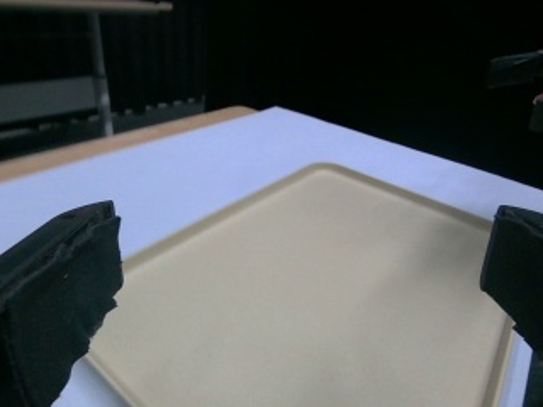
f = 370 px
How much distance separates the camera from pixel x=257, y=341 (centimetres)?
~25.2 cm
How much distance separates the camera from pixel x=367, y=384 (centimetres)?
~23.3 cm
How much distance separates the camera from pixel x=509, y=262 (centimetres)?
~8.2 cm
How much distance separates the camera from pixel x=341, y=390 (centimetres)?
~22.7 cm
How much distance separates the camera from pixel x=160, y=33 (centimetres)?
~236.6 cm
